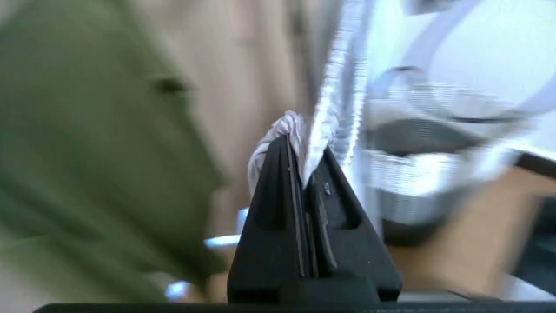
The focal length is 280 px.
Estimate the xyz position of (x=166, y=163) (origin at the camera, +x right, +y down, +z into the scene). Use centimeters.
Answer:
(-18.2, 1.0, 47.0)

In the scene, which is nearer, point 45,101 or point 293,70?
point 45,101

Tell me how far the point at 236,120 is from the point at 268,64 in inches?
7.42

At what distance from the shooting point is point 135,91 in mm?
410

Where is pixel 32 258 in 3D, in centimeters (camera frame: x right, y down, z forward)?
(-20.9, 8.8, 24.0)

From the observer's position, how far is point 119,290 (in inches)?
13.10

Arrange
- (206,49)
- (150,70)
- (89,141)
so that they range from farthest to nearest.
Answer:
(206,49)
(150,70)
(89,141)

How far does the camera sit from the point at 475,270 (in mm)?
898

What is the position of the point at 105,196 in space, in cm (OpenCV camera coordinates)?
(-20.1, 4.7, 33.1)

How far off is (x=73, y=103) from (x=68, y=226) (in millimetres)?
130

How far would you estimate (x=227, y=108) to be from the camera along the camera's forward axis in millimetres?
797

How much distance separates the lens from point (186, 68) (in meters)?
0.662

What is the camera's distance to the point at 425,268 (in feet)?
3.075

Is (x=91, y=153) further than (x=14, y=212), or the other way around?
(x=91, y=153)

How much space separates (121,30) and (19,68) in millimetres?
172

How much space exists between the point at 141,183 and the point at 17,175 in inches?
6.64

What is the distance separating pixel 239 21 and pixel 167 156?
42.5cm

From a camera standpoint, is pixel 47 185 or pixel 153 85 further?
pixel 153 85

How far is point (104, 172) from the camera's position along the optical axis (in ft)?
1.103

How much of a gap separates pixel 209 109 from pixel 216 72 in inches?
3.91

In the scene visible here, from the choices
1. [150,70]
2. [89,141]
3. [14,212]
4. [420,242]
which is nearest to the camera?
[14,212]

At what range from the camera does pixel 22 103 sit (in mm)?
246

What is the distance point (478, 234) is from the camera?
95.2cm
